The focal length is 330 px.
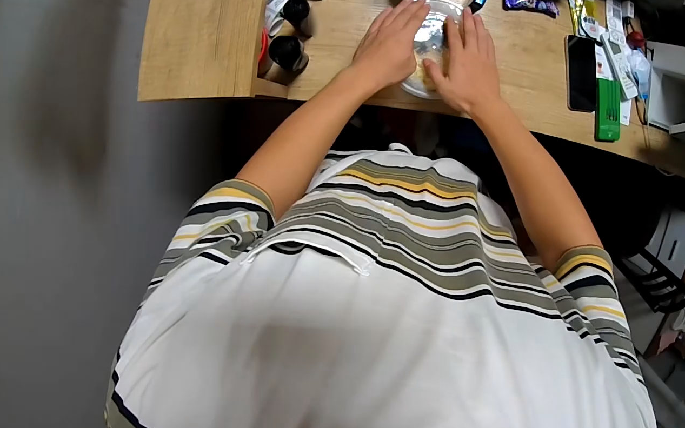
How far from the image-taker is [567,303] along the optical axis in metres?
0.253

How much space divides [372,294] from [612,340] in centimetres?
22.7

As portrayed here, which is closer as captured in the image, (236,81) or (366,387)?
(366,387)

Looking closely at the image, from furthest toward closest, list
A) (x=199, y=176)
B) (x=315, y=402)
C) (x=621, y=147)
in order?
(x=199, y=176), (x=621, y=147), (x=315, y=402)

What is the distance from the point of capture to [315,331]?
0.178 m

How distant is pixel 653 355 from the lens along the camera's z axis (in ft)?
3.511

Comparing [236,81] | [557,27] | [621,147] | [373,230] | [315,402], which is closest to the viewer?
[315,402]

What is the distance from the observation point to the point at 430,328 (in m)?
0.185

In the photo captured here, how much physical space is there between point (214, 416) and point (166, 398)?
1.34 inches

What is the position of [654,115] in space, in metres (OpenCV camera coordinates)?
(0.697, -0.243, 0.478)

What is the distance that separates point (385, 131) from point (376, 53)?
75.4 centimetres

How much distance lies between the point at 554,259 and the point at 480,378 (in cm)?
25.9

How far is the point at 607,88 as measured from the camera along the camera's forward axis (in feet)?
1.640

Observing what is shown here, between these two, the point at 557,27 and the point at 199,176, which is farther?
the point at 199,176

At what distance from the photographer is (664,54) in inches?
16.20

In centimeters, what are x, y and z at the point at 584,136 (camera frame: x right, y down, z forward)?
(50.3, -17.2, 55.2)

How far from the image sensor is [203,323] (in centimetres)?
18.9

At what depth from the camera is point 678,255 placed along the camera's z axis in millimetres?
919

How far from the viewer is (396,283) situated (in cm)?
21.3

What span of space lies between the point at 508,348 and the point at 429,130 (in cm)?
113.9

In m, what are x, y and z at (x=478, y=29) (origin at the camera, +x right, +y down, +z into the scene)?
(0.200, -0.288, 0.423)

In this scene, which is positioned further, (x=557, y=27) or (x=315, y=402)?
(x=557, y=27)

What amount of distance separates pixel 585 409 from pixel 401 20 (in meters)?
0.483
